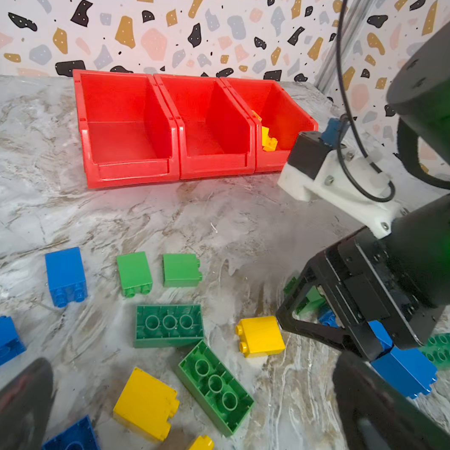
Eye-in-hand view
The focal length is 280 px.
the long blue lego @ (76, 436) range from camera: 20.5 centimeters.
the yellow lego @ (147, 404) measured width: 4.1 centimeters.
